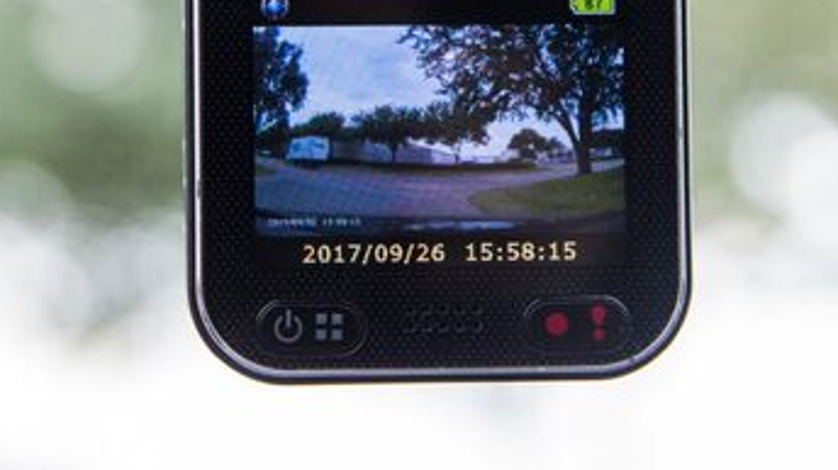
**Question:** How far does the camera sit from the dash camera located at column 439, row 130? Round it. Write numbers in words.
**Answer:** Twenty-eight centimetres.

